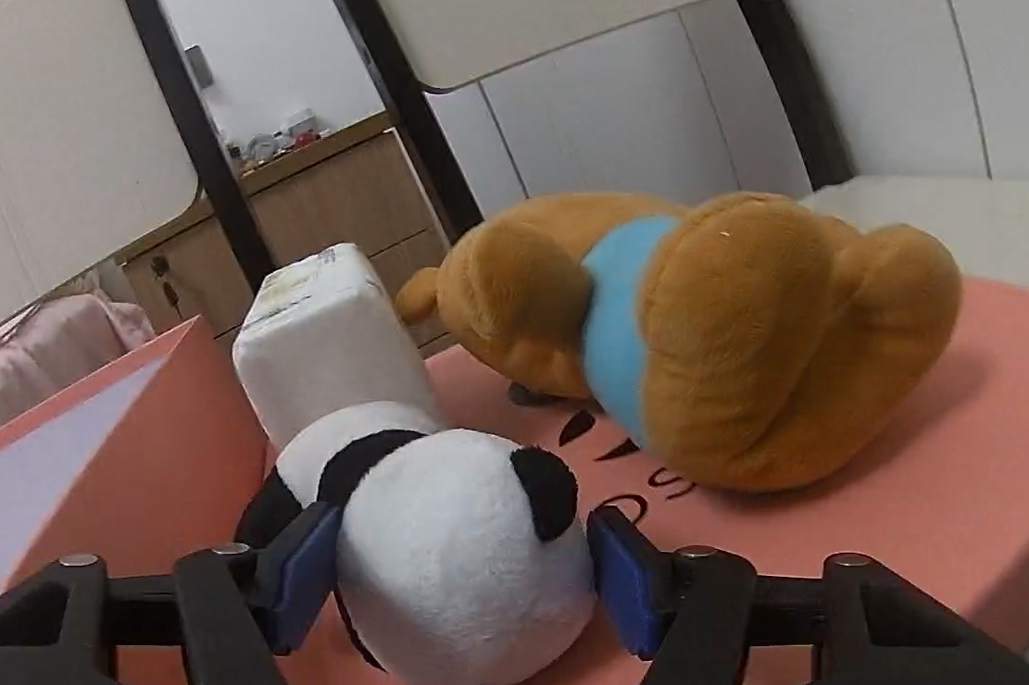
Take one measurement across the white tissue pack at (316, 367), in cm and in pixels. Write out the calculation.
Real size: about 5.7 cm
Endpoints: (248, 397), (406, 329)
Apparent size = sqrt((406 - 248)^2 + (397 - 329)^2) = 172 px
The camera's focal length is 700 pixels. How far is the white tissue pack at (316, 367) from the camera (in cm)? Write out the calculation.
Distance = focal length * real size / apparent size = 700 * 5.7 / 172 = 23.2 cm
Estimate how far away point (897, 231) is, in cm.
14.6
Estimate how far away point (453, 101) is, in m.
1.319
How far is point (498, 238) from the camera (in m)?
0.182
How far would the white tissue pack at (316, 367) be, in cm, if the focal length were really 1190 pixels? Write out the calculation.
Distance = focal length * real size / apparent size = 1190 * 5.7 / 172 = 39.4 cm
